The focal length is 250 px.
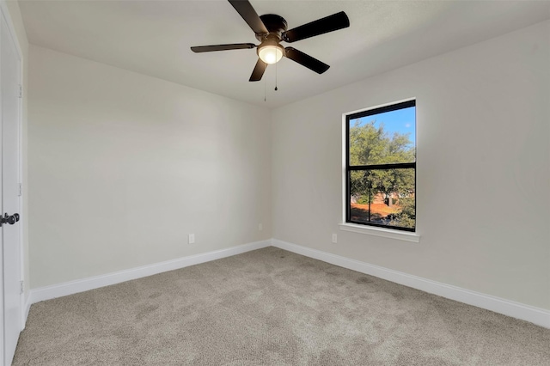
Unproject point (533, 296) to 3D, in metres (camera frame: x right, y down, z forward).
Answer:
(2.15, 0.95, 2.11)

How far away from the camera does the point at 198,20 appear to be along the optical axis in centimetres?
203

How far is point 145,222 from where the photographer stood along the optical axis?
3.11 meters

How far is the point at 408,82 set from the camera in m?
2.82

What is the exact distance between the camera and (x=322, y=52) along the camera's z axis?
254 centimetres

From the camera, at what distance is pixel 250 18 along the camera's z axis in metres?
1.58

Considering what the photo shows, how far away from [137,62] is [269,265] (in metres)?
2.91

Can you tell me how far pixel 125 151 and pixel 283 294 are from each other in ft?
7.89

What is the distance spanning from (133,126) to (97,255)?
1508 mm

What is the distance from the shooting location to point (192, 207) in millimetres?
3527

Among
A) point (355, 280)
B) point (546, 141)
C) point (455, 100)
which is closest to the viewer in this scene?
point (546, 141)

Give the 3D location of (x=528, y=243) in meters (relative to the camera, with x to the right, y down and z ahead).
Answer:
(2.13, 0.51, 2.13)

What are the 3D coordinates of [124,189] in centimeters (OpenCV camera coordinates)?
(-176, 8, 295)

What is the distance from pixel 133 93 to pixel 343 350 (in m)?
3.34

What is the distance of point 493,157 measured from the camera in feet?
7.54

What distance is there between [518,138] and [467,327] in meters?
1.64

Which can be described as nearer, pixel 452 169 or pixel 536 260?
pixel 536 260

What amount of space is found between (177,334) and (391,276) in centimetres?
233

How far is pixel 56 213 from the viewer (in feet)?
8.34

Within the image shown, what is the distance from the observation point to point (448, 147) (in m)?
2.56

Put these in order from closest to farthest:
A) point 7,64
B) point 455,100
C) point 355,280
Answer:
point 7,64 < point 455,100 < point 355,280

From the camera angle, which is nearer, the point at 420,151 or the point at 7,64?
the point at 7,64

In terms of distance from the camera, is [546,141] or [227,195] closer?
[546,141]
